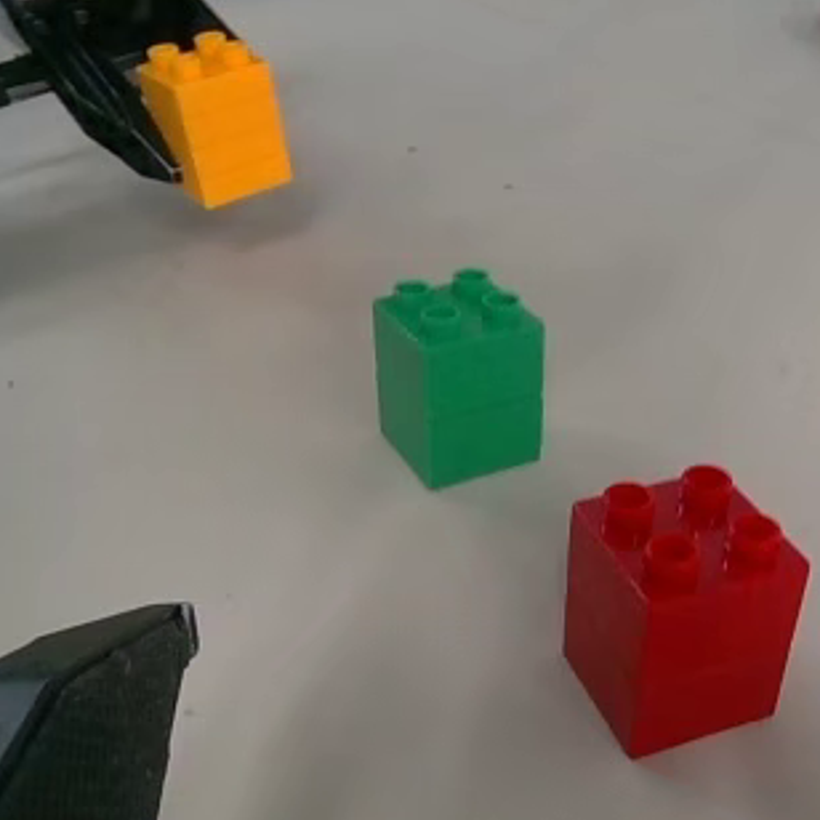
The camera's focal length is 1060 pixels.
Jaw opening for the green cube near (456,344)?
4.0 centimeters
